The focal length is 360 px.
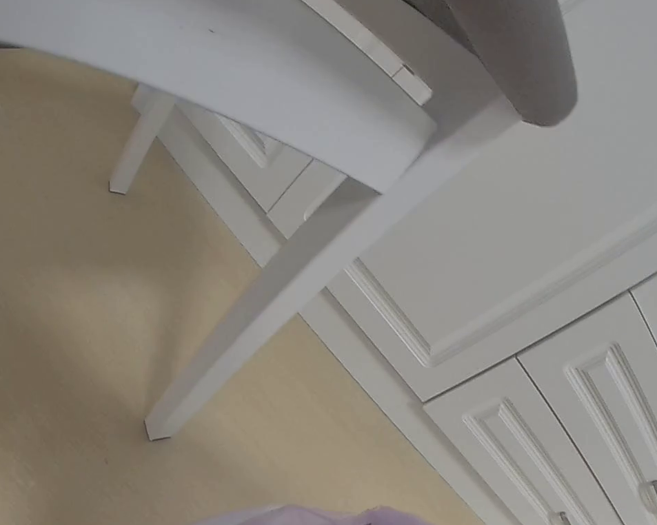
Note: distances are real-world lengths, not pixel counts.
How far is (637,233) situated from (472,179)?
0.721ft

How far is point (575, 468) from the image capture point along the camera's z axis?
0.435 m

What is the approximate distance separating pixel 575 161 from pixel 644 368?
0.986ft

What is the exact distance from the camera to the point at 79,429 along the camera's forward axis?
293mm

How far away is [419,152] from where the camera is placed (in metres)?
0.153

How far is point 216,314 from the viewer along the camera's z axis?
1.667ft

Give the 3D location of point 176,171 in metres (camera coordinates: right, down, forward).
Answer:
(-0.276, -0.171, 0.648)

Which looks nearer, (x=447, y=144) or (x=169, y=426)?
(x=447, y=144)

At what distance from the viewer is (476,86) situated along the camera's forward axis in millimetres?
134

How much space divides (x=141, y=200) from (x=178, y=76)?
0.527 meters

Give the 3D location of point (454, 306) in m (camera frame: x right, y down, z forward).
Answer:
(0.177, 0.058, 0.483)

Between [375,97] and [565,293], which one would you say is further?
[565,293]

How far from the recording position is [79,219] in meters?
0.451

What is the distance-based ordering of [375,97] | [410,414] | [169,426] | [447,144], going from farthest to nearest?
[410,414], [169,426], [447,144], [375,97]

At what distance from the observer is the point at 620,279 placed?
36.6 cm

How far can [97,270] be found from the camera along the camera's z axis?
424 mm

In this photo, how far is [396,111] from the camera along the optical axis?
131 millimetres

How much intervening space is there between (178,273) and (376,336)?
0.311 metres

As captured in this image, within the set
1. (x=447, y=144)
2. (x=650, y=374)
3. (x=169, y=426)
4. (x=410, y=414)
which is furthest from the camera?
(x=410, y=414)

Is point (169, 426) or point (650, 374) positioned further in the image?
point (650, 374)

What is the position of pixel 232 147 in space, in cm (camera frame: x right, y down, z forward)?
(-15.5, -18.7, 58.3)

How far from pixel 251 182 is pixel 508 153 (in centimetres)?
37.9

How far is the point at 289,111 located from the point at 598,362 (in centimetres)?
50.8
